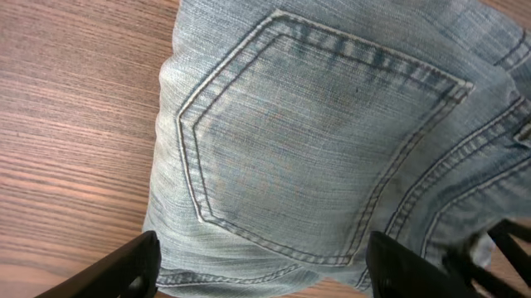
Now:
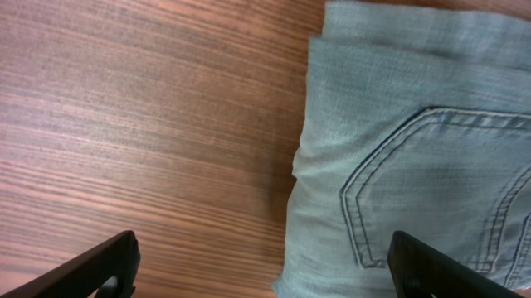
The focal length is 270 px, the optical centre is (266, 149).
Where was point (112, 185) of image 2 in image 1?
[95, 173]
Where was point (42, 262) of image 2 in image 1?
[22, 253]
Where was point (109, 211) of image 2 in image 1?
[93, 200]
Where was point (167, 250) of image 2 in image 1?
hidden
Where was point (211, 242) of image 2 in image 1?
hidden
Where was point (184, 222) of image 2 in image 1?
hidden
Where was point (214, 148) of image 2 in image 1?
hidden
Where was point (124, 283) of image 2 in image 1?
on the gripper
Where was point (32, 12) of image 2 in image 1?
out of view
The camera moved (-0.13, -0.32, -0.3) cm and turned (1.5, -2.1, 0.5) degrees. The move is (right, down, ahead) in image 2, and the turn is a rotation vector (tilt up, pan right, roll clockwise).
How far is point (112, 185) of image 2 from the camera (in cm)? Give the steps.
Match in image 1: (95, 173)
Lens distortion: small
Without the rotation = (95, 173) rotated by (-1.5, 2.1, -0.5) degrees = (108, 181)
Shift in x = 108 − 112 = -4 px, too small to triangulate
Depth ≈ 19.4 cm
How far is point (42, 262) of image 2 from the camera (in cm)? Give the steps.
Match in image 1: (22, 253)
Lens distortion: small
Without the rotation = (22, 253) rotated by (-1.5, 2.1, -0.5) degrees = (38, 260)
Shift in x = 38 − 42 = -4 px, too small to triangulate
Depth ≈ 23.1 cm
